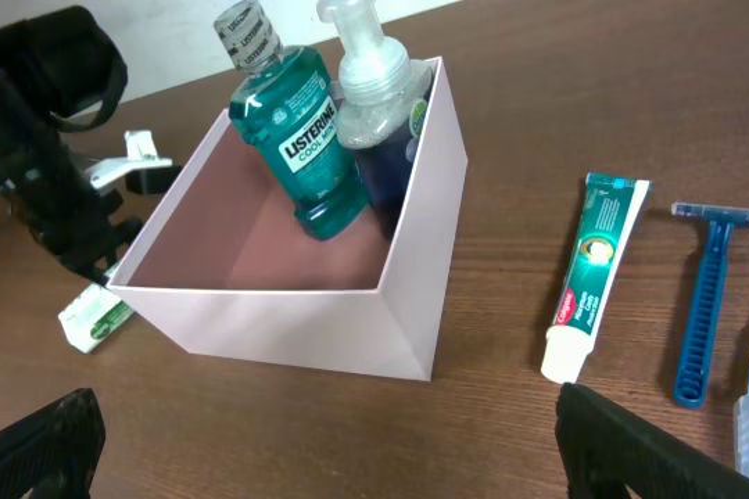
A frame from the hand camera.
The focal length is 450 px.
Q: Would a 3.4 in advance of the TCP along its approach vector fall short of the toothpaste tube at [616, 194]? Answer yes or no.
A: Yes
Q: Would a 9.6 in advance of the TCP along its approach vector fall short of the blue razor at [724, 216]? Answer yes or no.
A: No
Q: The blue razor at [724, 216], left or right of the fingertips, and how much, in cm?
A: right: 21.1
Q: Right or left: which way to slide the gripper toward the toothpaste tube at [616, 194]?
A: right
